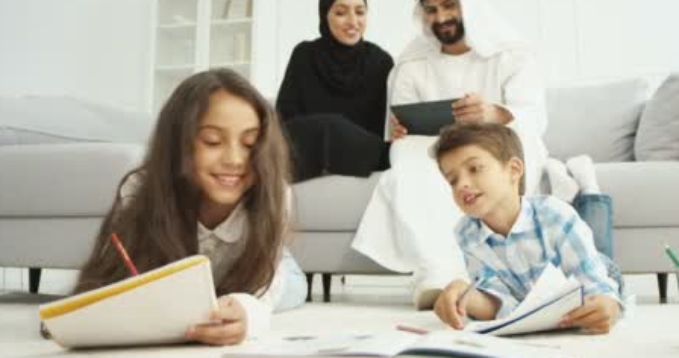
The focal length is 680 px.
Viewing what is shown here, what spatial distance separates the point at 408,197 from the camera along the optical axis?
216cm

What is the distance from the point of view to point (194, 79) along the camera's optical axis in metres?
1.31

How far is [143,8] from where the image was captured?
539 cm

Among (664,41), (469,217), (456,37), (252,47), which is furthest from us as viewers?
(252,47)

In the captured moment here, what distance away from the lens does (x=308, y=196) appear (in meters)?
2.33

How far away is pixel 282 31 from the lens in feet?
16.4

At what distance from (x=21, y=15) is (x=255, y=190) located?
3743 millimetres

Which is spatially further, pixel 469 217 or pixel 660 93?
pixel 660 93

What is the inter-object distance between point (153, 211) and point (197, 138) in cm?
16

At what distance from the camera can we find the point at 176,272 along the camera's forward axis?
0.93 metres

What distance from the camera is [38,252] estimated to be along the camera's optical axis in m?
2.21

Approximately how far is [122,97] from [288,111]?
286 centimetres

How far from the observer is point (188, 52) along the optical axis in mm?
5132

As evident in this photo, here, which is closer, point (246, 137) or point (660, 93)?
point (246, 137)

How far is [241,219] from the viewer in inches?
53.9

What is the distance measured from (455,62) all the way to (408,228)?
74cm

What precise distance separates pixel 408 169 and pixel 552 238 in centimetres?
89

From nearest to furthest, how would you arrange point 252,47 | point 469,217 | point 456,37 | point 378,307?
1. point 469,217
2. point 378,307
3. point 456,37
4. point 252,47

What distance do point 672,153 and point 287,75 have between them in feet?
5.13

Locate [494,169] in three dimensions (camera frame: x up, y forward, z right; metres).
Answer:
(0.02, 1.40, 0.32)

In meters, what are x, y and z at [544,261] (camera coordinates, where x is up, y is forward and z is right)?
(-0.17, 1.39, 0.42)

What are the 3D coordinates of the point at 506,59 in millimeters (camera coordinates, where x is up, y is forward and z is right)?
(431, 2431, 607)

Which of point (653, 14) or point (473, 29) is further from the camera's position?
point (653, 14)
